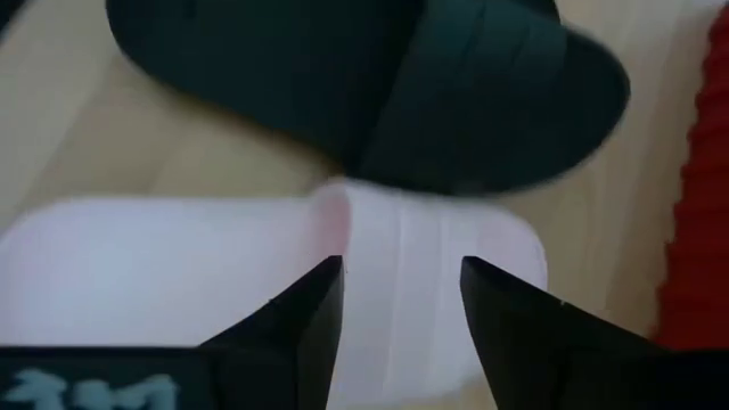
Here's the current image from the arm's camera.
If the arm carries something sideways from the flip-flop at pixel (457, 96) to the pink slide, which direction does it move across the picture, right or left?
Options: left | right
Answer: left
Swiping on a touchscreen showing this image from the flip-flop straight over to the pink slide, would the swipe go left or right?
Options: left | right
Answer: left
